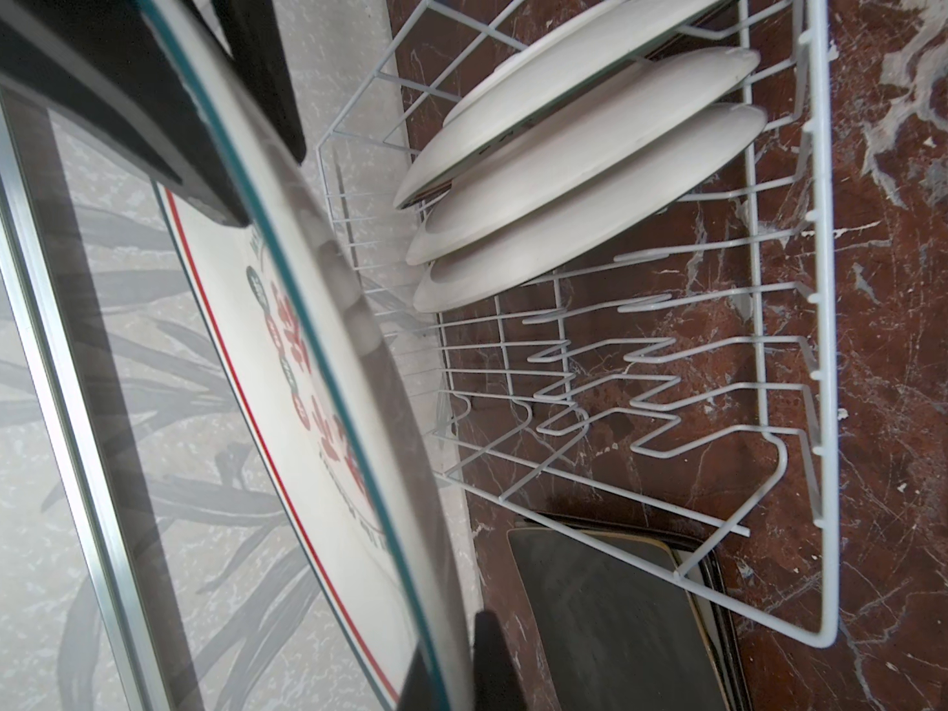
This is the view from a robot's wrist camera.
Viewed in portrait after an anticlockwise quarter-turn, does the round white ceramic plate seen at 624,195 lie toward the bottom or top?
top
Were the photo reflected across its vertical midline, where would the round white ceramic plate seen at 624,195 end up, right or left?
left
